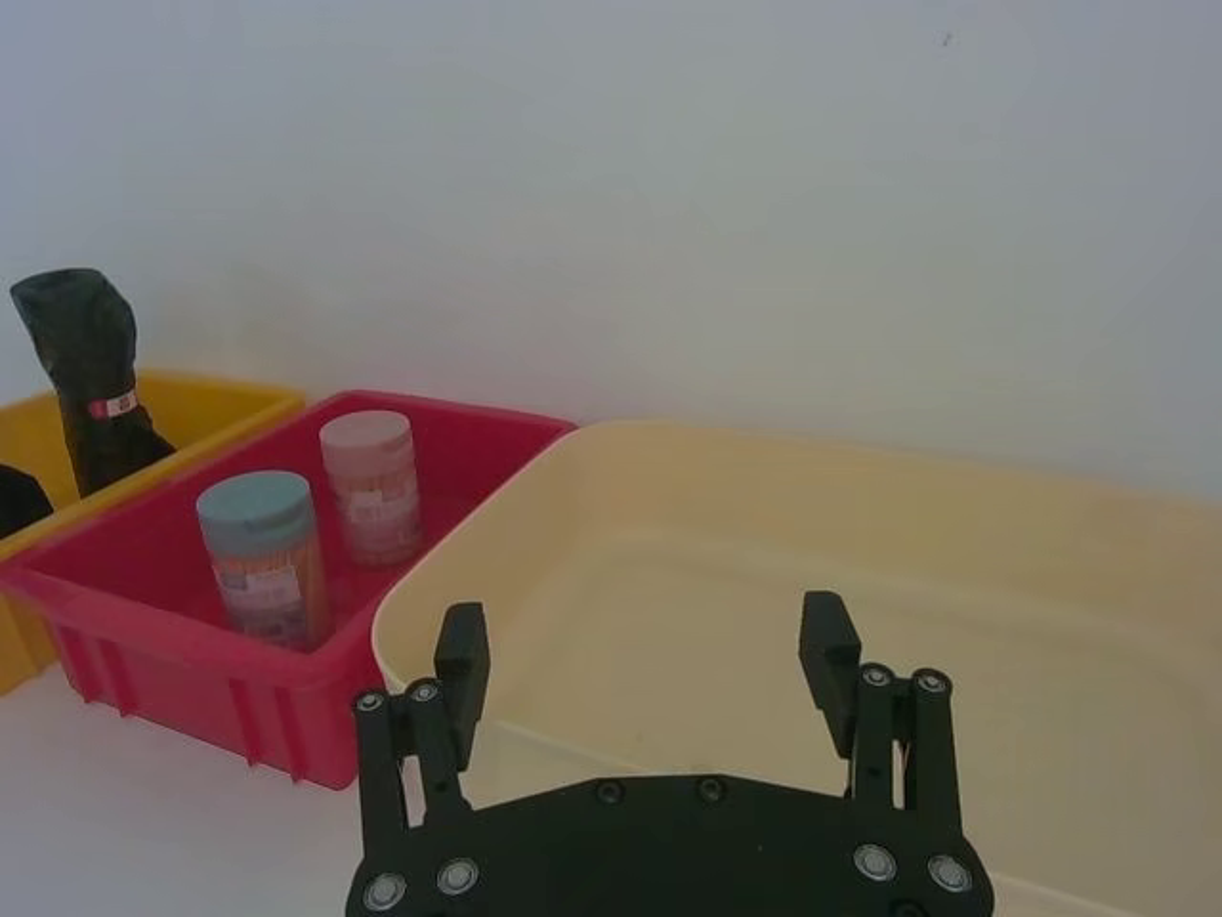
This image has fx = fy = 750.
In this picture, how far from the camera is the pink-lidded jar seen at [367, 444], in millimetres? 406
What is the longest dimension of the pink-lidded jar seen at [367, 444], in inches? 3.5
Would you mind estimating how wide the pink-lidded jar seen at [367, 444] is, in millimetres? 44
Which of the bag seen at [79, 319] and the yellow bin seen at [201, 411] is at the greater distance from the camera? yellow bin
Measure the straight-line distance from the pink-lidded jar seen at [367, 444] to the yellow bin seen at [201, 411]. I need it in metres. 0.206
